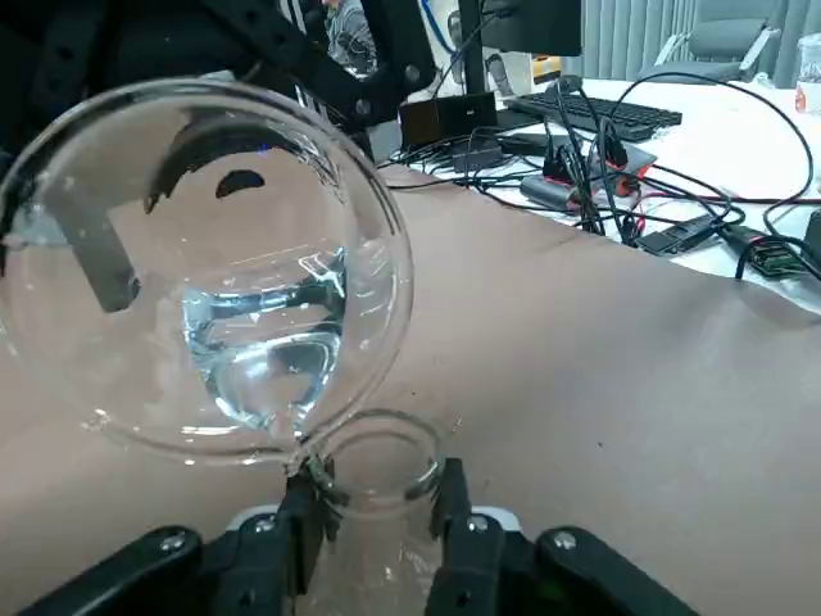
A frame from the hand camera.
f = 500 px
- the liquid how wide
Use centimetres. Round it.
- about 5 cm
